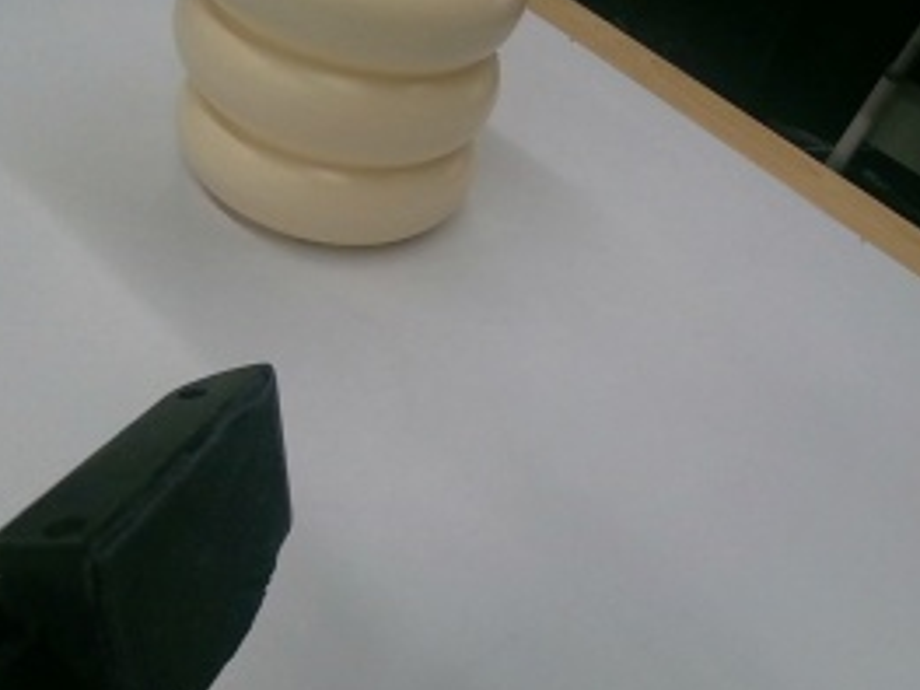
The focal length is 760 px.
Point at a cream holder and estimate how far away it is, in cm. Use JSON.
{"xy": [341, 29], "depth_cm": 20.2}
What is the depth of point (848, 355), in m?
0.32
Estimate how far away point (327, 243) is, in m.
0.26
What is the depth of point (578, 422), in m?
0.24
